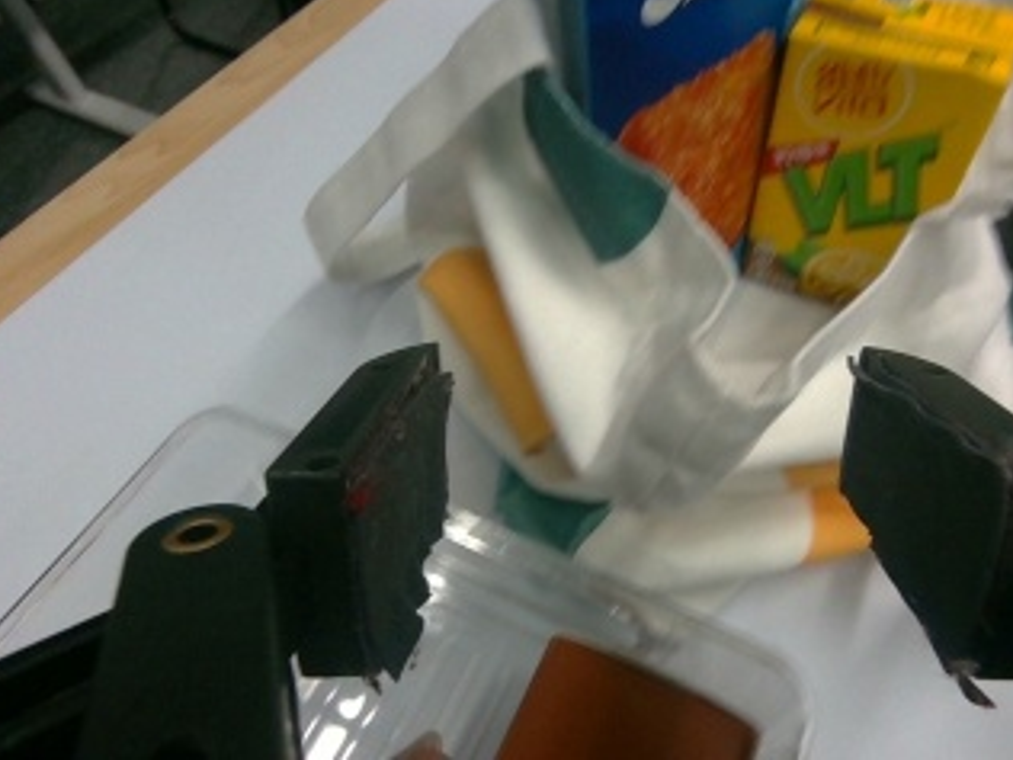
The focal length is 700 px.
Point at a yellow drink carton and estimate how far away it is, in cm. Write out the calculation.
Position in the image: (895, 72)
Edges: (773, 118), (965, 166)
Apparent span = sqrt((965 - 773)**2 + (166 - 118)**2) = 198 px
Real span ~ 6.1 cm
Distance = focal length * real span / apparent span = 700 * 6.1 / 198 = 21.6 cm
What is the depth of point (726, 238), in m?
0.260
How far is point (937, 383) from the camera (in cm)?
9.0
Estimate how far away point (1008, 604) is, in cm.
7.3
